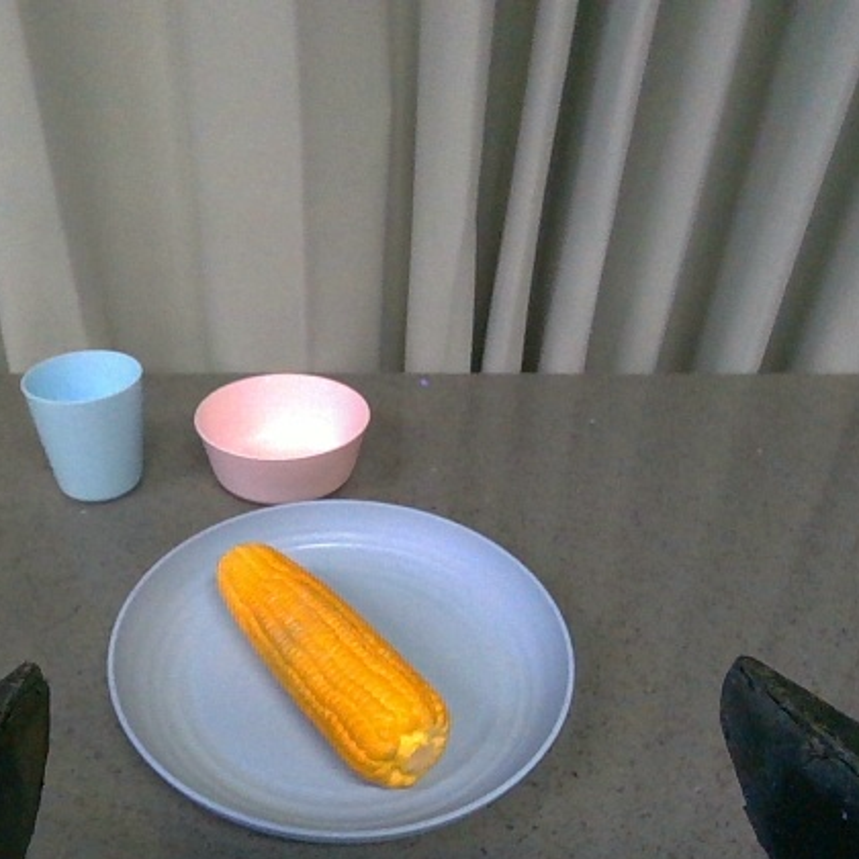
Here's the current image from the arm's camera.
The plate at 500,616 is on the left or the right of the end effector?
[A] right
[B] left
-> [A]
If I'm looking through this camera, how far away is the plate at 500,616?
[A] 439 mm
[B] 273 mm
[C] 170 mm
-> [A]
The corn at 334,659 — how far ahead of the fingertips along the approach axis?
[A] 795 mm
[B] 205 mm
[C] 404 mm
-> [B]
